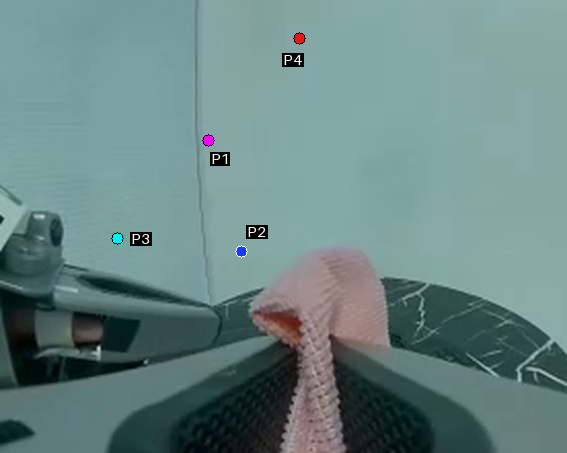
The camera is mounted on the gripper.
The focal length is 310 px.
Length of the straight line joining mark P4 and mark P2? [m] Looks like 0.97 metres.
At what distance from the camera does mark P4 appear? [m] Roughly 1.14 metres.
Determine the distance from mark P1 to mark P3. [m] 0.59 metres
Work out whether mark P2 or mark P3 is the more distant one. Farther: mark P2
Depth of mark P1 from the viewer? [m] Approximately 1.40 metres.
